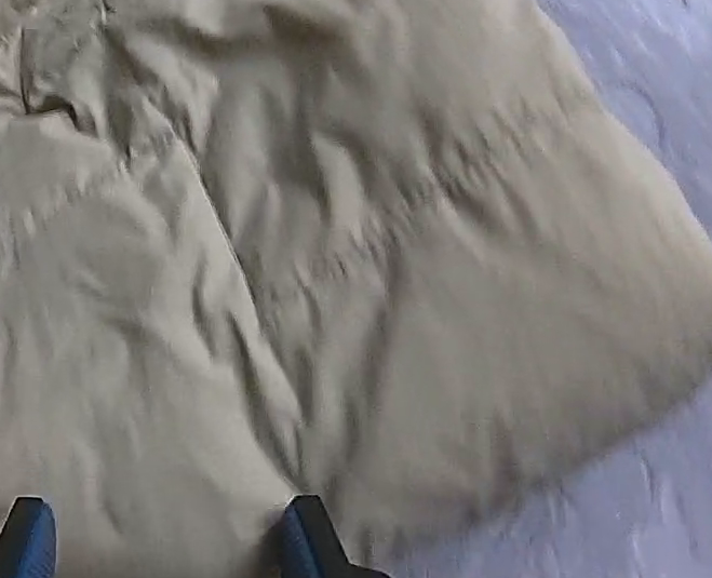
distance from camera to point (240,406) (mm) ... 134
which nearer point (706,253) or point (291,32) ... point (706,253)
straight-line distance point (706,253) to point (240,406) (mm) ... 100
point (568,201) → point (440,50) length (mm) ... 43
